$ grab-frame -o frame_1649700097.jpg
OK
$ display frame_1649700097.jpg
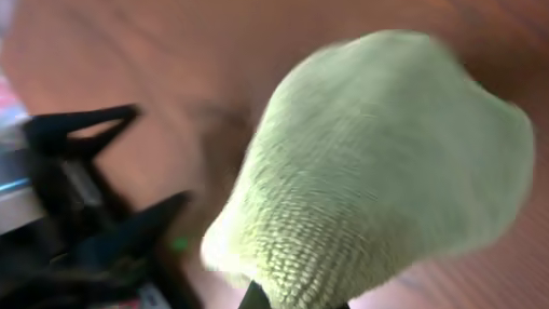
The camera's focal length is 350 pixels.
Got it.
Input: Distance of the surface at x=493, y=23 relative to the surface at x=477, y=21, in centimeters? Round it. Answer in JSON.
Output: {"value_cm": 1}
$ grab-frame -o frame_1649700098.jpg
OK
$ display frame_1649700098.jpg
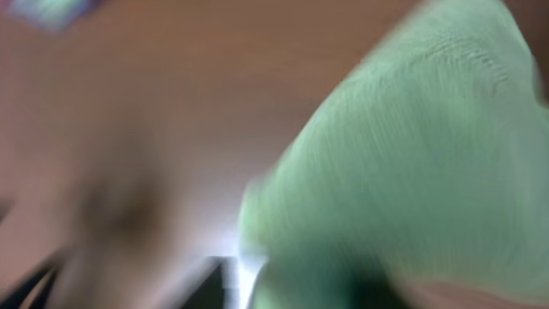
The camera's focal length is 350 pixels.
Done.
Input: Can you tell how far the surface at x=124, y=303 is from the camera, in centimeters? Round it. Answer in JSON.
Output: {"value_cm": 44}
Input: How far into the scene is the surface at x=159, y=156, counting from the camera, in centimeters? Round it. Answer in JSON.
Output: {"value_cm": 43}
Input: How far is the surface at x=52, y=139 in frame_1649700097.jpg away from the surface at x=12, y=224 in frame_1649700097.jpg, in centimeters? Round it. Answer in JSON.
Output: {"value_cm": 8}
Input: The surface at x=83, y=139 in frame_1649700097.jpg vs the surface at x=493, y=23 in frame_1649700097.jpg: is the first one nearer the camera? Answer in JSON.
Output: {"value": false}
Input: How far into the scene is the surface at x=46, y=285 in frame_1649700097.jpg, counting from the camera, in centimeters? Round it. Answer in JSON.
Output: {"value_cm": 30}
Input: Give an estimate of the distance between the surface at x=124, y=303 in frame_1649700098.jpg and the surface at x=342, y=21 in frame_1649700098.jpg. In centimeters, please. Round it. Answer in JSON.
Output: {"value_cm": 42}
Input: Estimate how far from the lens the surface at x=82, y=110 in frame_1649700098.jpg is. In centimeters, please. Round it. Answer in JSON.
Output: {"value_cm": 48}
